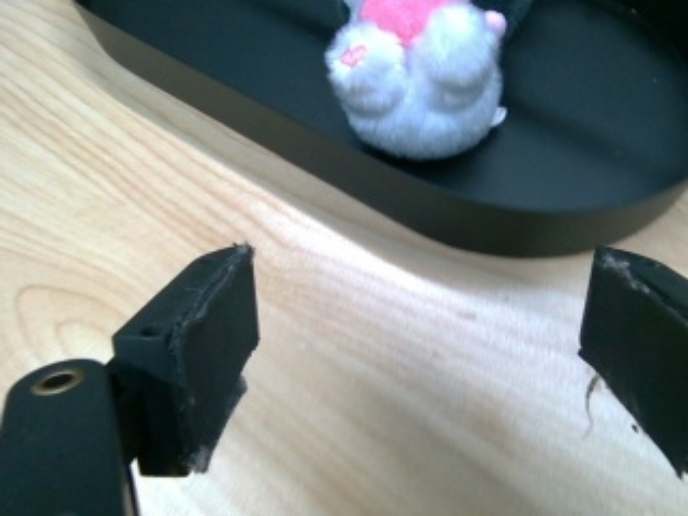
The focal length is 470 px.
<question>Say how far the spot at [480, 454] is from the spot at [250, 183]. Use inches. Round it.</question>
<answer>5</answer>
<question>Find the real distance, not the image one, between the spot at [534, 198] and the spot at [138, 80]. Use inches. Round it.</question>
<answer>7</answer>
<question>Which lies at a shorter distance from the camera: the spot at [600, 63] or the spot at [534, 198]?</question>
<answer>spot at [534, 198]</answer>
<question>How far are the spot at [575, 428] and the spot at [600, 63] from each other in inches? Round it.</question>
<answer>6</answer>
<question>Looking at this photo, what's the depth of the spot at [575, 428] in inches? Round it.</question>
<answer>5</answer>
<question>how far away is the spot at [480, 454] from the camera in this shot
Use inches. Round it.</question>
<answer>5</answer>
